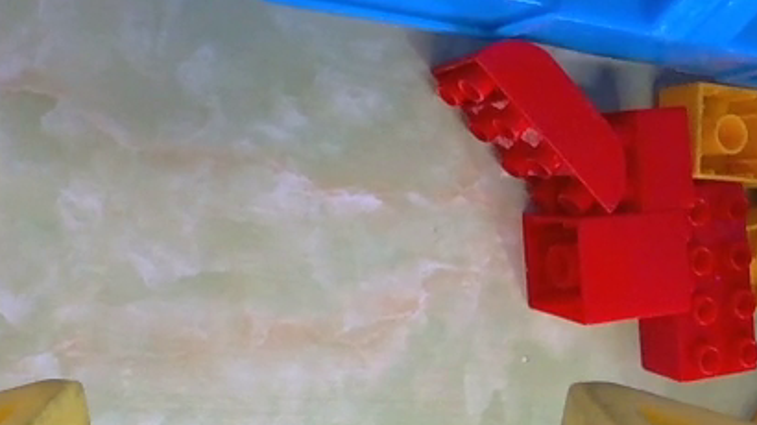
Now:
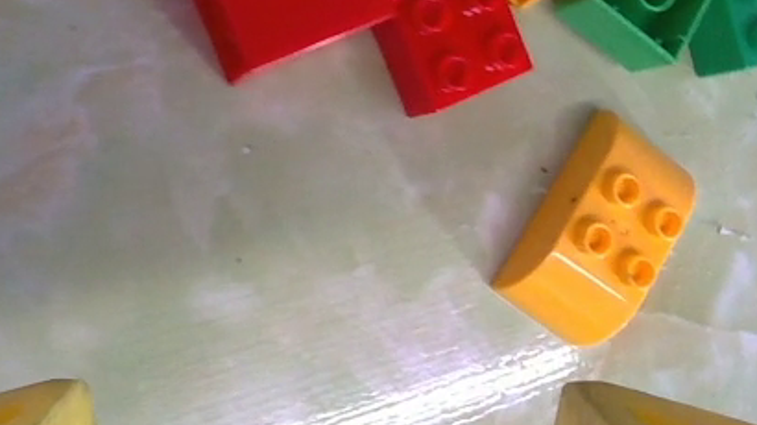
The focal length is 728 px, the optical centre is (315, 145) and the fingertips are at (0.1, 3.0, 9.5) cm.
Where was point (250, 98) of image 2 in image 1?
[538, 320]
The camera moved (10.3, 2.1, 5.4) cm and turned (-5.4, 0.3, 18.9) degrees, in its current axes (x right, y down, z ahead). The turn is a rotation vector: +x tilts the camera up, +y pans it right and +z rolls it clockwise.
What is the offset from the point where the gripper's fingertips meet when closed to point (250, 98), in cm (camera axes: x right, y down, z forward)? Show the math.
Same point in image 1: (538, 320)
Lens distortion: small
Without the rotation = (538, 320) rotated by (5.4, -0.3, -18.9) degrees = (564, 171)
Disparity in x = 564 - 250 = 314 px
Pixels from centre = 564 - 315 = 249 px
Depth = (focal length · move right - pixels from centre · move ahead) / disparity = (728 · 10.3 - 249 · 5.4) / 314 = (7498.4 - 1344.6) / 314 = 6153.8 / 314 = 19.6 cm
Right of the camera = (x - centre x) · depth / focal length = (250 - 315) · 19.6 / 728 = -1.8 cm
Down from the camera = (y - centre y) · depth / focal length = (98 - 145) · 19.6 / 728 = -1.3 cm
From the fingertips = (right, down, depth) - fingertips = (-1.8, -1.3, 19.6) - (0.1, 3.0, 9.5) = (-1.9, -4.3, 10.1) cm
Between the fingers? no
